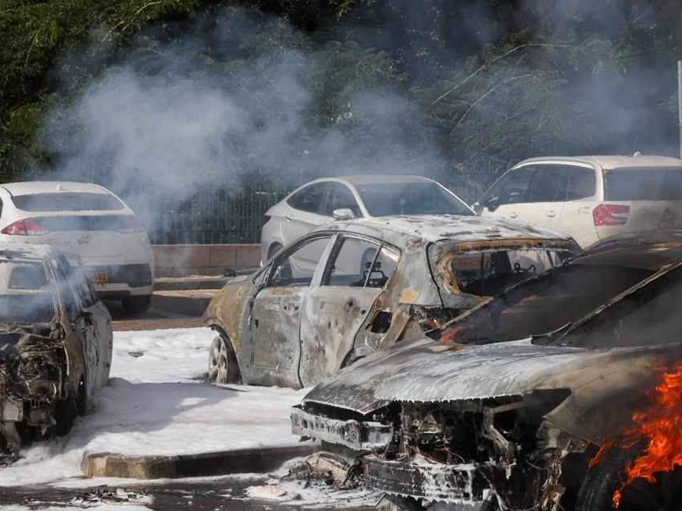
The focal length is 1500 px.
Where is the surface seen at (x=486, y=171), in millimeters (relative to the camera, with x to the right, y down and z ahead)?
(2248, -1303, 23209)

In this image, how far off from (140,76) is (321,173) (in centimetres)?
319

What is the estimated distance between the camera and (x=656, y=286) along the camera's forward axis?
6720 mm

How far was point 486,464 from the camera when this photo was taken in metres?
6.04

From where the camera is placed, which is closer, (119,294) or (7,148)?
(119,294)

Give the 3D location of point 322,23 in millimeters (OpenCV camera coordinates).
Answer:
(-347, -4288, 27752)

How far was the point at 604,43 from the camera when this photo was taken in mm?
22194

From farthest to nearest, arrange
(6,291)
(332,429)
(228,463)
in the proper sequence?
(6,291) → (228,463) → (332,429)

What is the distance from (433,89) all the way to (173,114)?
500 centimetres

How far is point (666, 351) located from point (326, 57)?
1876cm

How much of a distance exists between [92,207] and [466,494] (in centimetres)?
1153

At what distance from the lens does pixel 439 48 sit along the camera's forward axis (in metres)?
26.5

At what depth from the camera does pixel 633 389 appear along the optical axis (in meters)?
5.93

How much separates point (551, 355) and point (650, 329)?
573 millimetres

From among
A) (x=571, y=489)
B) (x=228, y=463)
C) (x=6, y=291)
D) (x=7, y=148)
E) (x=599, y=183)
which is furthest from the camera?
(x=7, y=148)

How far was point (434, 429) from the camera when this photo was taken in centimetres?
643

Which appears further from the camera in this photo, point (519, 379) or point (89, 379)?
point (89, 379)

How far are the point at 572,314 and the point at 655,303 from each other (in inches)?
41.9

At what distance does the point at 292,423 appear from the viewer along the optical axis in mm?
7661

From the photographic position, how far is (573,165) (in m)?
16.9

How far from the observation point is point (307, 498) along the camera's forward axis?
8.15m

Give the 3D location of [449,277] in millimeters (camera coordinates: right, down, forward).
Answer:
(665, 133, 9160)
